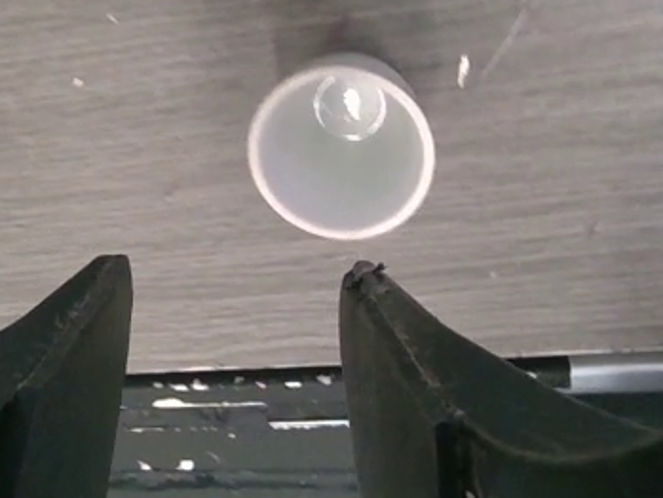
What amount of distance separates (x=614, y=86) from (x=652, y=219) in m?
0.042

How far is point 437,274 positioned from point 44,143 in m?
0.128

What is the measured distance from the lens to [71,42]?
0.229 meters

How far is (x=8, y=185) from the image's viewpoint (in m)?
0.254

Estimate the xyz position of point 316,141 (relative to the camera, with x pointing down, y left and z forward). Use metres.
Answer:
(-0.028, 0.004, 0.214)

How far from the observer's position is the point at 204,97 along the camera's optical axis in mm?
234

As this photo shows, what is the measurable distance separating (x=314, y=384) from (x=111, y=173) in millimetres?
98

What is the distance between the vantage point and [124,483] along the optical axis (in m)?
0.313

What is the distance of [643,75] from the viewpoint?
22.1cm

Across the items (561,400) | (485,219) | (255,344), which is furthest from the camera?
(255,344)

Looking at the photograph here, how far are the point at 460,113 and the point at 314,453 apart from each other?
0.135 metres

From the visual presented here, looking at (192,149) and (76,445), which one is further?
(192,149)

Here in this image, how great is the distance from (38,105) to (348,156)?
0.322ft

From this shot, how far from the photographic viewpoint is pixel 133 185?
250 millimetres

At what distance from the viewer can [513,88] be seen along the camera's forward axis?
22.5 centimetres

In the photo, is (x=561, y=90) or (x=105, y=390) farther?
(x=561, y=90)

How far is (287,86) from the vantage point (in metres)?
0.191

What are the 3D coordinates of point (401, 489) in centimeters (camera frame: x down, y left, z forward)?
(2.6, -0.7, 9.4)

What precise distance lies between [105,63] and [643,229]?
0.161m

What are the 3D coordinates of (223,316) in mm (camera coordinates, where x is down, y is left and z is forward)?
(22, 36, 272)

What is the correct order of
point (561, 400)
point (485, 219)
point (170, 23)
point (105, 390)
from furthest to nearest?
point (485, 219)
point (170, 23)
point (105, 390)
point (561, 400)

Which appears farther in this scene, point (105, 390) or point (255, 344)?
point (255, 344)

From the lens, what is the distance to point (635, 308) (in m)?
0.257
